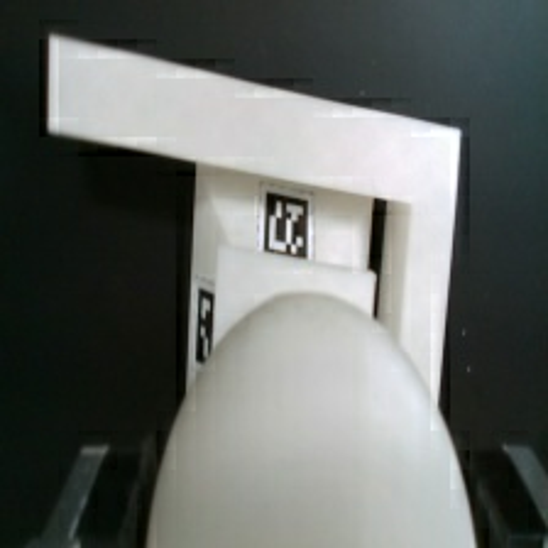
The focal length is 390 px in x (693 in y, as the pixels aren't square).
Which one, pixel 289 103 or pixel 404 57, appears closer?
pixel 289 103

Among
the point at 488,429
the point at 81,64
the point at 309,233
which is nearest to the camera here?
the point at 81,64

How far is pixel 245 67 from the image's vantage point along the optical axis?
0.618 feet

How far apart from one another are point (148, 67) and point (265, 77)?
0.058 m

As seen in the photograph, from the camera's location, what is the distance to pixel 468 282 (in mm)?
206

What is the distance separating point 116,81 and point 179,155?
29 millimetres

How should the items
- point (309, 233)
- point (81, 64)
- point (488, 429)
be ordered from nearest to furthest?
point (81, 64) < point (309, 233) < point (488, 429)

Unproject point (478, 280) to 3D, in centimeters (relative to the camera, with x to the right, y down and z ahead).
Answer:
(10.6, 0.3, 20.6)

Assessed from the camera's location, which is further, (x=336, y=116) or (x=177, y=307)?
(x=177, y=307)

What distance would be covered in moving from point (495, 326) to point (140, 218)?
7.40 inches

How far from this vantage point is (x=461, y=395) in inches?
8.28

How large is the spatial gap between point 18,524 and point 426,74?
24.5 cm

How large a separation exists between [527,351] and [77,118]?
9.09 inches

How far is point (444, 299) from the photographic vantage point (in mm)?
174

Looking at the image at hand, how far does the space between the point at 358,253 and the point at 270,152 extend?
52mm

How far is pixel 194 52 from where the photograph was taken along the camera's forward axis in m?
0.186

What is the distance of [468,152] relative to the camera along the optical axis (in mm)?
200

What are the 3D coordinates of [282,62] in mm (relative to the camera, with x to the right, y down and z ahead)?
(2, -57, 189)

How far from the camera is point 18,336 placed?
0.627ft

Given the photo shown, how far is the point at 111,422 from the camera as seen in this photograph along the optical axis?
0.648 feet

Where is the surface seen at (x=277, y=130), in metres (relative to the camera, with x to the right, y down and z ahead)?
(0.000, -0.032, 0.160)

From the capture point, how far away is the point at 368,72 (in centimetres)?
19.3
